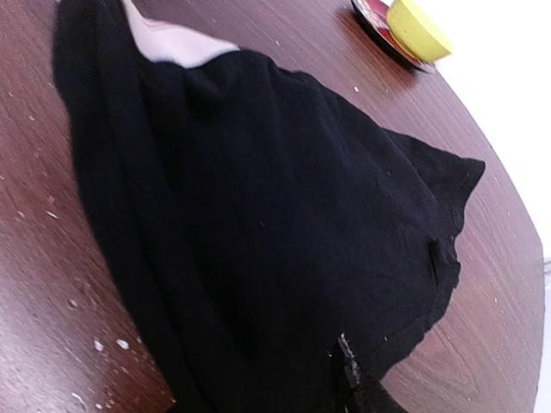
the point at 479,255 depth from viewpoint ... 25.3 cm
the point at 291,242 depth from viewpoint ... 13.7 cm
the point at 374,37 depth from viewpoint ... 31.5 cm
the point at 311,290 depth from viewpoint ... 13.4 cm
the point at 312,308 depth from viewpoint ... 13.1 cm
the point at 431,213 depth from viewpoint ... 20.7 cm
